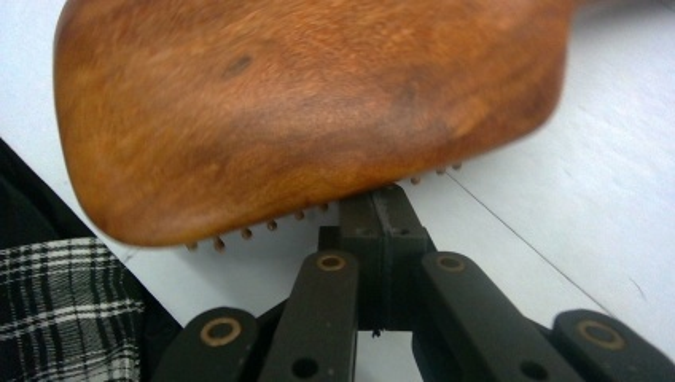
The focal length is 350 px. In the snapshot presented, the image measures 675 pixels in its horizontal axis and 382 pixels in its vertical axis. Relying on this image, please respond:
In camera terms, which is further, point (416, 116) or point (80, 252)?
point (80, 252)

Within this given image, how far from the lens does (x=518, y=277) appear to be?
0.394ft

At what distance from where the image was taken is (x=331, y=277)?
0.07 m

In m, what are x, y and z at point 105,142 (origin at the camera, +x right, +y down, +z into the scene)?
(-0.055, -0.011, 0.081)

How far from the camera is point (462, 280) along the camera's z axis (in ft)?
0.21

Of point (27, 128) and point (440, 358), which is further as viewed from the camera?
point (27, 128)

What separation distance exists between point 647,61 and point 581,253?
70 mm

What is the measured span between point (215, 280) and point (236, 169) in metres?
0.07

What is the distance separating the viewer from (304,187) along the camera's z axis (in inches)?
3.16

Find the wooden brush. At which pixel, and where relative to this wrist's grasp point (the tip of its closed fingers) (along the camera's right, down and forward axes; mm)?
(303,112), offset (-17, -24, -33)

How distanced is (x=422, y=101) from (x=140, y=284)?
5.06 inches

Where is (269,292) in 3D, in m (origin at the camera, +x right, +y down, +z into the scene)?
(-0.025, 0.038, 0.129)

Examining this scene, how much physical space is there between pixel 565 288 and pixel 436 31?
98 millimetres

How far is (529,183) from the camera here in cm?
12.1

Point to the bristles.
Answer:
(247,233)

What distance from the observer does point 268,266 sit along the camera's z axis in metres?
0.13

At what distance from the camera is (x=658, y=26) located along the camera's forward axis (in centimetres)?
11.9

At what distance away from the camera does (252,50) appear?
0.08 metres
